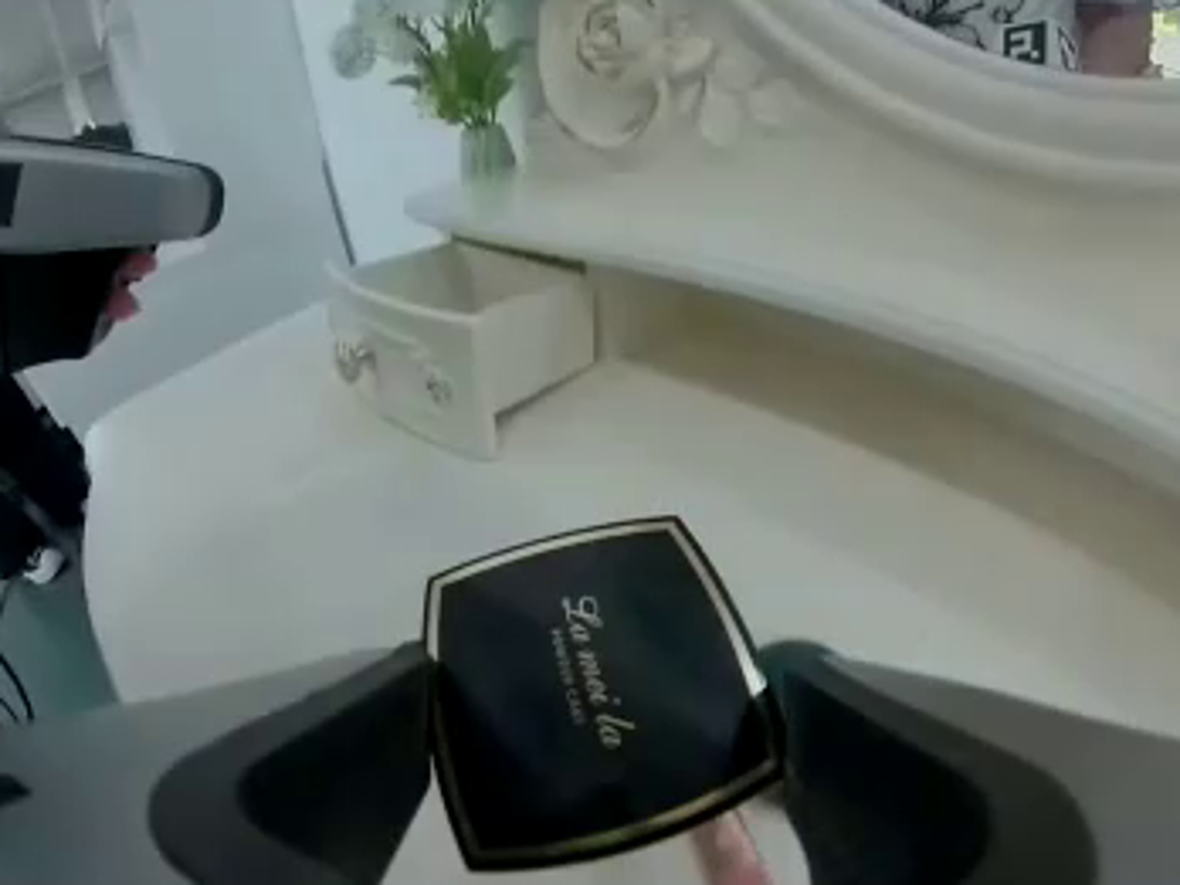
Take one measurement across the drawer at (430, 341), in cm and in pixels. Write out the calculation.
Real span ≈ 15.0 cm
Edges: (329, 319), (574, 374)
Span in the image = √((574 − 329)² + (374 − 319)²) = 251 px
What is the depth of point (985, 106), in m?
0.19
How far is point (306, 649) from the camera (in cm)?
17.9
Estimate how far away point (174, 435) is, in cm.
30.0
